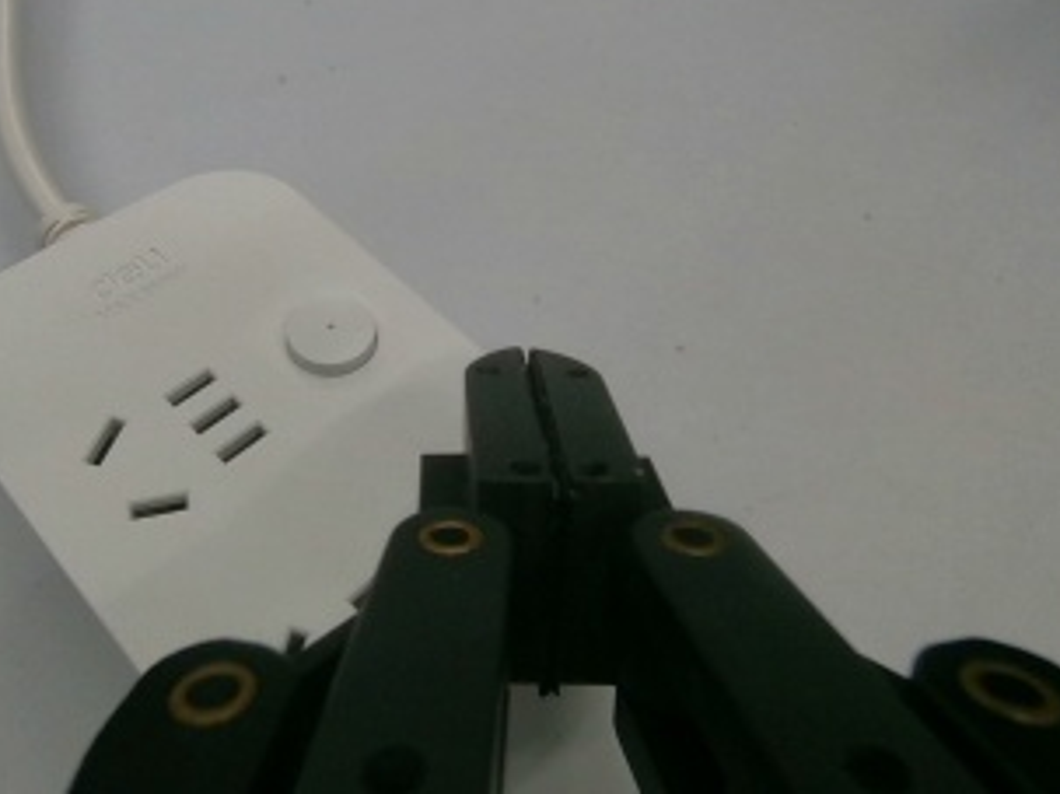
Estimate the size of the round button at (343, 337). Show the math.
True size ≈ 1.4 cm
Edges: (285, 337), (376, 337)
Size in the image = 376 − 285 = 91 px
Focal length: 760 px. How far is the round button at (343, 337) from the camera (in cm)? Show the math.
Distance = focal length × true size ÷ size in the image = 760 × 1.4 ÷ 91 = 11.7 cm
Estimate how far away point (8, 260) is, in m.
0.16
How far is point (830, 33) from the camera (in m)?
0.24
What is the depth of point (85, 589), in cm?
9.8
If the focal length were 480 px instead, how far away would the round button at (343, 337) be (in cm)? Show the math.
Distance = focal length × true size ÷ size in the image = 480 × 1.4 ÷ 91 = 7.4 cm
